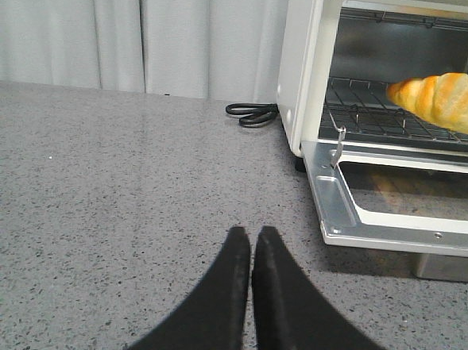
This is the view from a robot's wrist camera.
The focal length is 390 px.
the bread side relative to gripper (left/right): right
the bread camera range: 0.376 m
